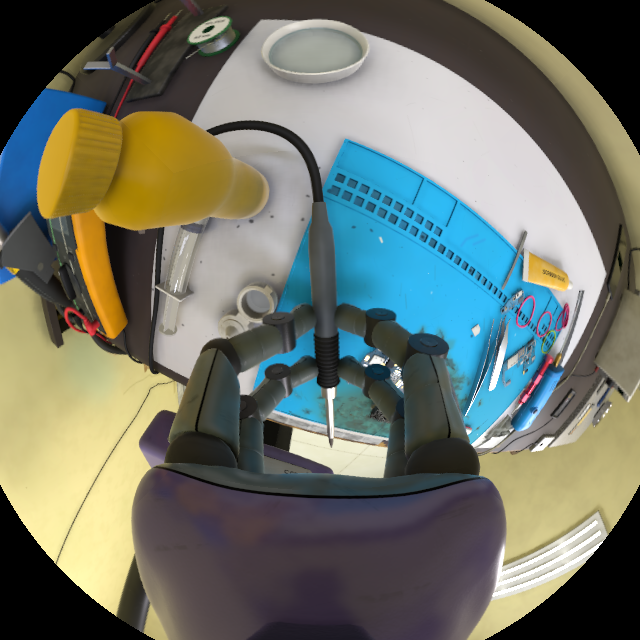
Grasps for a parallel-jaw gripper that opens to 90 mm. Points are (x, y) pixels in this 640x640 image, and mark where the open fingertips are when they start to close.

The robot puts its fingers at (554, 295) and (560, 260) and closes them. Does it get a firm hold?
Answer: Yes

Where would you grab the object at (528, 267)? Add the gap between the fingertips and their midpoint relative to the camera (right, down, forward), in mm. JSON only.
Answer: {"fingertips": [[539, 293], [547, 251]], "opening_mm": 48, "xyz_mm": [240, -51, 139]}

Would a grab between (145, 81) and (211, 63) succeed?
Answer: No

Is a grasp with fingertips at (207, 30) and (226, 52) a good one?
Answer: Yes

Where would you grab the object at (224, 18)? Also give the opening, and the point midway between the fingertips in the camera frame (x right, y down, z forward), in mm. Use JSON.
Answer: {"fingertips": [[187, 57], [247, 24]], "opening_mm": 65, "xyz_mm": [-97, -263, 55]}

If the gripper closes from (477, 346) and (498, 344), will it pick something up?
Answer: No

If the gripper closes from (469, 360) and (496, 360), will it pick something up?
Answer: No

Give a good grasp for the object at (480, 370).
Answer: [[468, 375], [488, 371]]

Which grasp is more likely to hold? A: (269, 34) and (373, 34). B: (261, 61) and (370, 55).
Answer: B

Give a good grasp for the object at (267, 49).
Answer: [[261, 63], [370, 56]]

